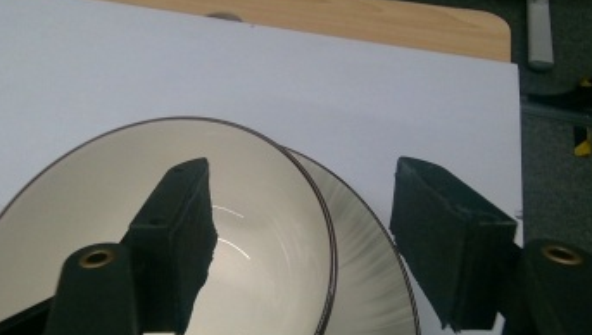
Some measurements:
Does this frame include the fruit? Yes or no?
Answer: no
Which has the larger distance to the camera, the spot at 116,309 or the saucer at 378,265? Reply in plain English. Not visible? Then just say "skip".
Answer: The saucer at 378,265 is farther.
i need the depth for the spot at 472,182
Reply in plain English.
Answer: The camera is 21.7 centimeters from the spot at 472,182.
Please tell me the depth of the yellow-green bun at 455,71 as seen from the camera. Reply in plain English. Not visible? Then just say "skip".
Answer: skip
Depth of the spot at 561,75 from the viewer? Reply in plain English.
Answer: That's 127.9 centimeters.
